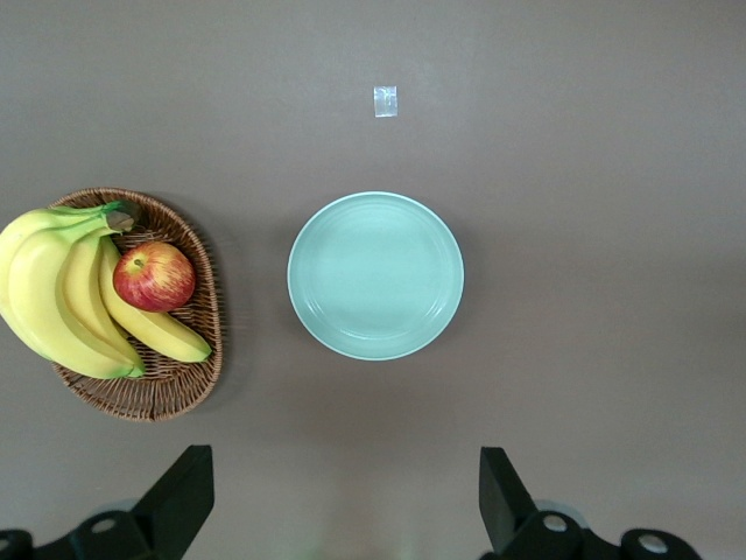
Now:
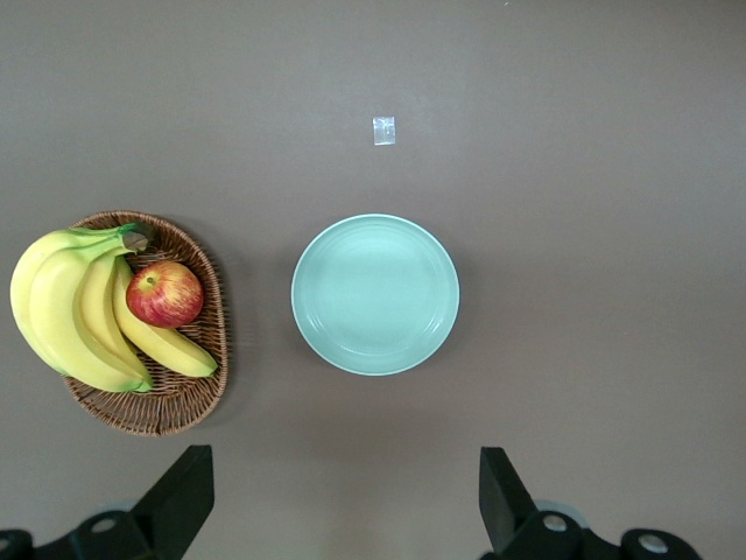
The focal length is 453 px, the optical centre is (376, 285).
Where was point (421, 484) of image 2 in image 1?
[422, 469]
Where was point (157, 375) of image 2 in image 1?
[150, 359]
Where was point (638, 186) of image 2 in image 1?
[655, 162]
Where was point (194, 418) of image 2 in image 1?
[188, 403]
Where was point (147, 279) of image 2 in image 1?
[134, 261]
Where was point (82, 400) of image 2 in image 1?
[72, 385]
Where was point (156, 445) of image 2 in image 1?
[151, 430]
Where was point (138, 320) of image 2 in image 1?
[126, 304]
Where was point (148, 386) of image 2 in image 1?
[140, 372]
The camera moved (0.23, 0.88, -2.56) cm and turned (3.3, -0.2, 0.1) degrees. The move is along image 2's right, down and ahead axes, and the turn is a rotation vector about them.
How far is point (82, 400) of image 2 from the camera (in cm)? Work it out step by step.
In image 1: (72, 385)
Lens distortion: small
With the camera's turn undone = (72, 385) rotated by (-3.3, 0.2, -0.1) degrees = (70, 413)
Parallax in y = 413 − 400 = 13 px
Pixels from centre = 413 − 285 = 128 px
Depth = (focal length × move down − pixels from centre × move ahead) ÷ parallax = (453 × 0.88 − 128 × (-2.56)) ÷ 13 = (398.64 − (-327.68)) ÷ 13 = 726.32 ÷ 13 = 55.9 cm
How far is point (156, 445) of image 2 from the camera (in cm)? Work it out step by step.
In image 1: (151, 430)
Lens distortion: small
With the camera's turn undone = (151, 430) rotated by (-3.3, 0.2, -0.1) degrees = (149, 459)
Parallax in y = 459 − 445 = 14 px
Pixels from centre = 459 − 285 = 174 px
Depth = (focal length × move down − pixels from centre × move ahead) ÷ parallax = (453 × 0.88 − 174 × (-2.56)) ÷ 14 = (398.64 − (-445.44)) ÷ 14 = 844.08 ÷ 14 = 60.3 cm
